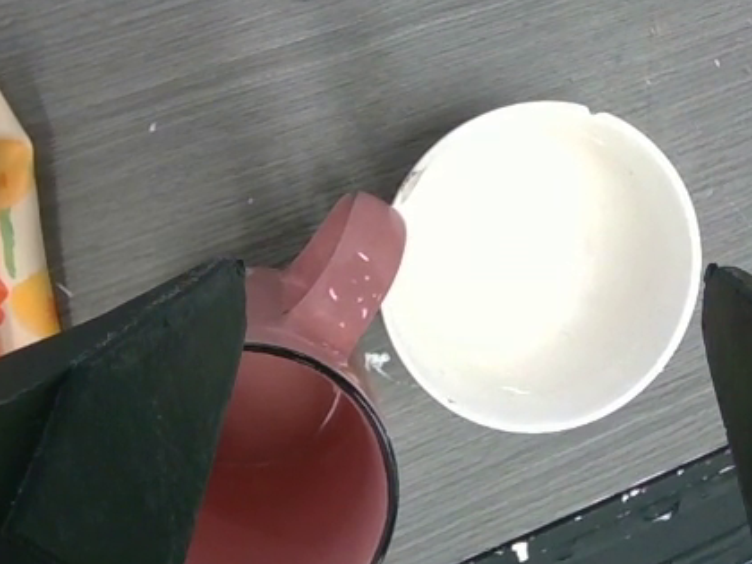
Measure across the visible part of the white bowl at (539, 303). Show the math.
Actual size ≈ 11.5 cm
Edges: (524, 433), (563, 102)
Apparent size = sqrt((563 - 524)^2 + (433 - 102)^2) = 333 px
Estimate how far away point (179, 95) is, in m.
0.29
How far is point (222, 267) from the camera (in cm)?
13.9
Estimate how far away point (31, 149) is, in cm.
27.0
